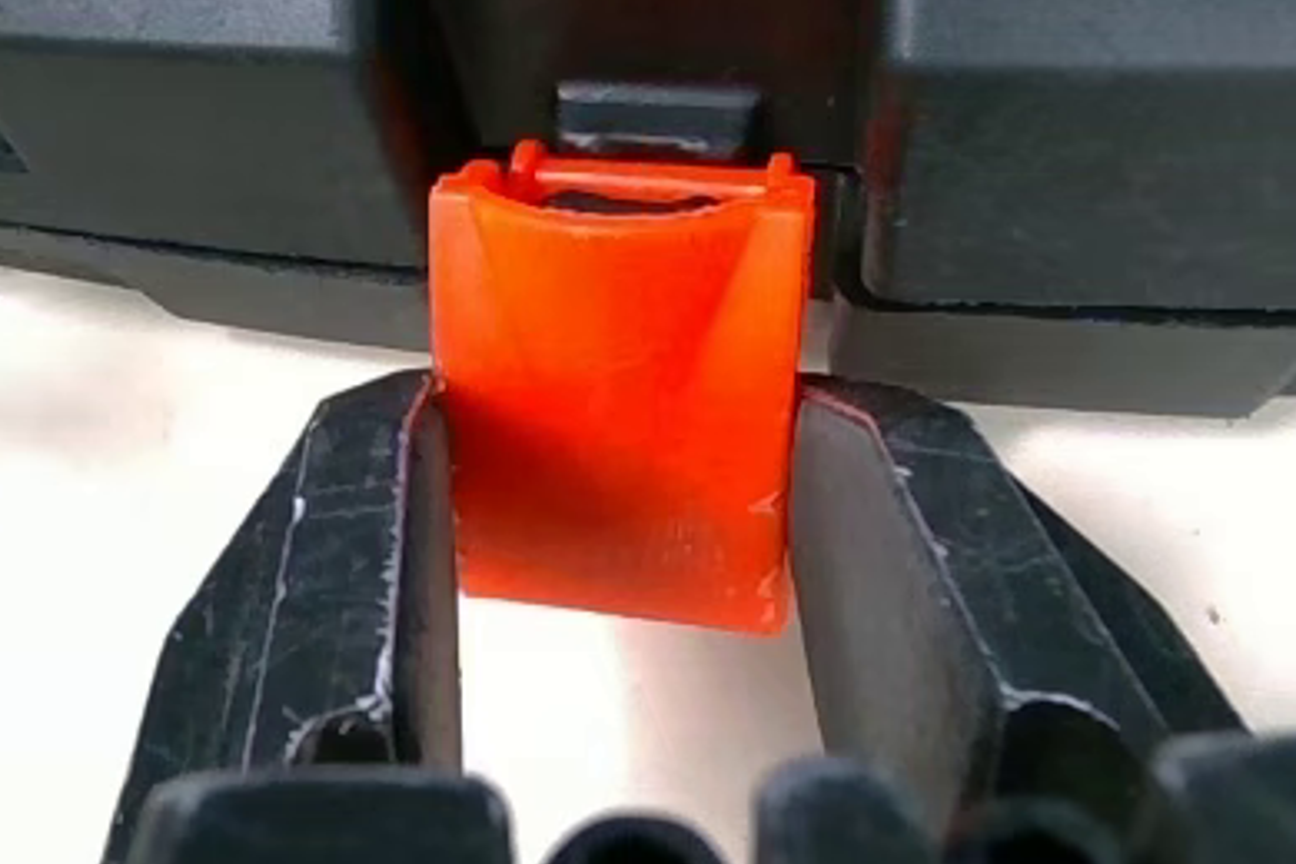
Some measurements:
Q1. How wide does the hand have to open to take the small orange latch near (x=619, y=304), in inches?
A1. 1.1 in

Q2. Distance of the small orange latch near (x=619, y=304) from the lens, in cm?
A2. 9.9 cm

